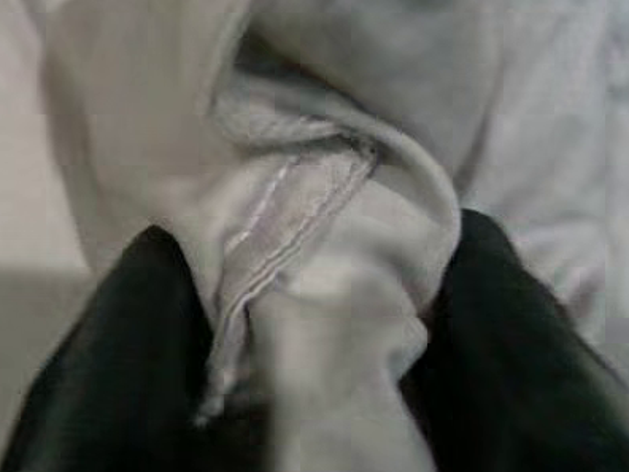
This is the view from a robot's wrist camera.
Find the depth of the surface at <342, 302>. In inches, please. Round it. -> 3
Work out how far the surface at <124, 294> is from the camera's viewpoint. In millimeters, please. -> 69
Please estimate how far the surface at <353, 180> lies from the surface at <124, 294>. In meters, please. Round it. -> 0.03
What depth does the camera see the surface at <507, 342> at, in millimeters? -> 66
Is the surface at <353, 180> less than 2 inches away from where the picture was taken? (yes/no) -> no
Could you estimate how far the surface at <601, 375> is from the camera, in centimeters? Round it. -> 6
